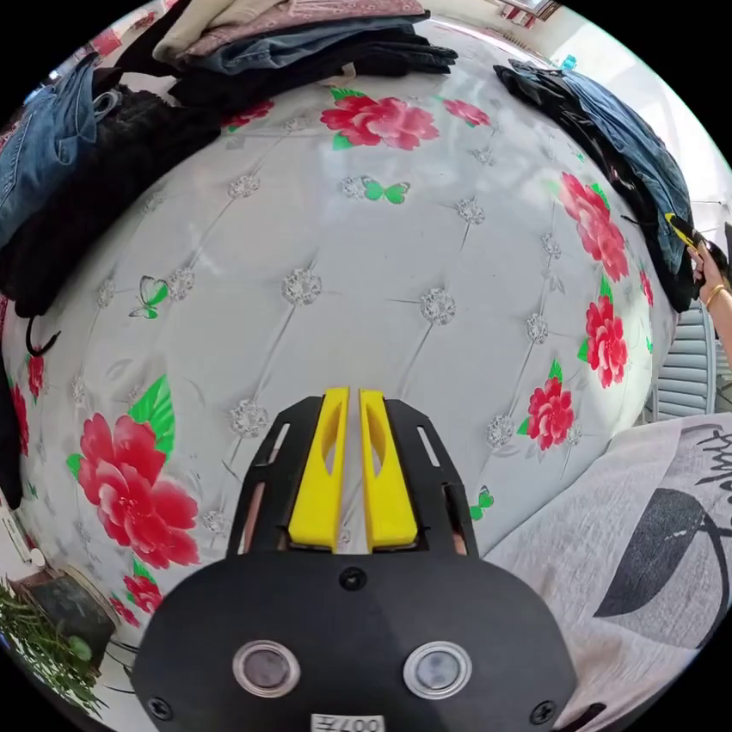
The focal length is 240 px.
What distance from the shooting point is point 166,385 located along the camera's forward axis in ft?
0.575

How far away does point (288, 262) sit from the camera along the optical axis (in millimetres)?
197

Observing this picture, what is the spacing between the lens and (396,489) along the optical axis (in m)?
0.070

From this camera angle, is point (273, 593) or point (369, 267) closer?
point (273, 593)

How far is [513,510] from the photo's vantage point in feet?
0.693

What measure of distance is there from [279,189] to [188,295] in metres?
0.136

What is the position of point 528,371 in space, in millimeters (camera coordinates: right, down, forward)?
(171, 2, 222)

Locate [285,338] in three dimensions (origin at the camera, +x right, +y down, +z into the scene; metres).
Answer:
(-0.066, -0.024, 0.193)

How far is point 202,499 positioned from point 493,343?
0.320 m

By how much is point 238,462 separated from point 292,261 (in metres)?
0.182

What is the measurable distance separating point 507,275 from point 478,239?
0.156 feet

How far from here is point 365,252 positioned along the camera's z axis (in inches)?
8.10

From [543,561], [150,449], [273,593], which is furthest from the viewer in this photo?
[543,561]

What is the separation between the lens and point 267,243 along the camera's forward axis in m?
0.195

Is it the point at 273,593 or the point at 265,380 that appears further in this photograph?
the point at 265,380

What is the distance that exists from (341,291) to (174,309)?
0.157m

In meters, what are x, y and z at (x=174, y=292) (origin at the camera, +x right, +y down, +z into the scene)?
(-0.179, -0.075, 0.180)

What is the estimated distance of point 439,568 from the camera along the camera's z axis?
0.044 metres

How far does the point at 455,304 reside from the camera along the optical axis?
21.4 cm

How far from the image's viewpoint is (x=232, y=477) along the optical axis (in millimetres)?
181

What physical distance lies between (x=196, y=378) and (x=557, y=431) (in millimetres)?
381

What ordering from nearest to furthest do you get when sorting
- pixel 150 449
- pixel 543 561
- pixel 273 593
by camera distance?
pixel 273 593, pixel 150 449, pixel 543 561
